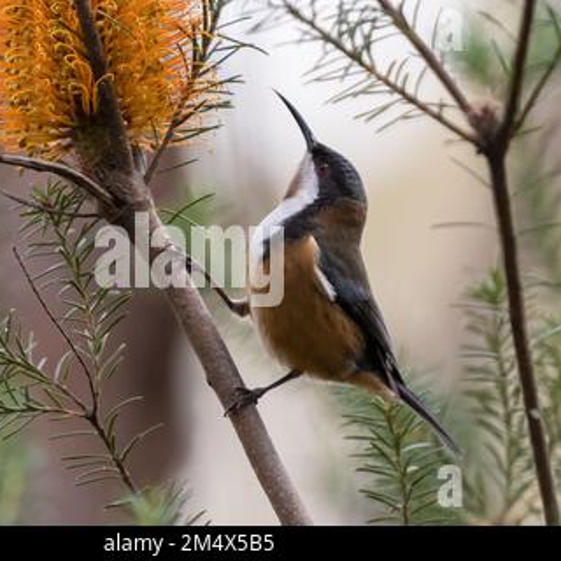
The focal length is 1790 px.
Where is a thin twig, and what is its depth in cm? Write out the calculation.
Position in the image: (90, 379)
Endpoints: (14, 248), (134, 493)
Span in pixels = √((134 − 14)² + (493 − 248)²) = 273 px
True span ≈ 8.9 cm
Distance from the camera = focal length × true span / span in pixels = 1790 × 8.9 / 273 = 58.4 cm
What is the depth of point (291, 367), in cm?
83.3
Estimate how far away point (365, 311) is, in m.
0.866
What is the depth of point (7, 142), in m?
0.659
